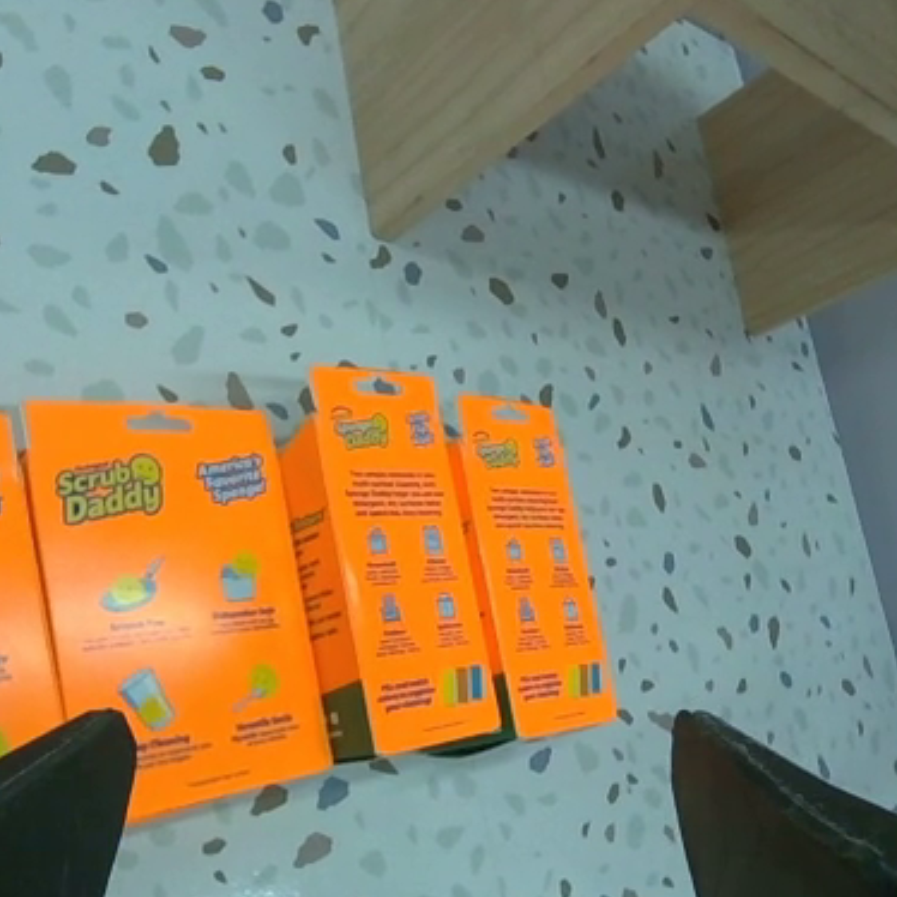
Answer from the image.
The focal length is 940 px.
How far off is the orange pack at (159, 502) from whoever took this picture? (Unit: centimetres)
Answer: 35.2 cm
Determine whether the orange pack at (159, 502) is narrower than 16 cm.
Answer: Yep
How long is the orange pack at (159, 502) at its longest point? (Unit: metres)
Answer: 0.149 m
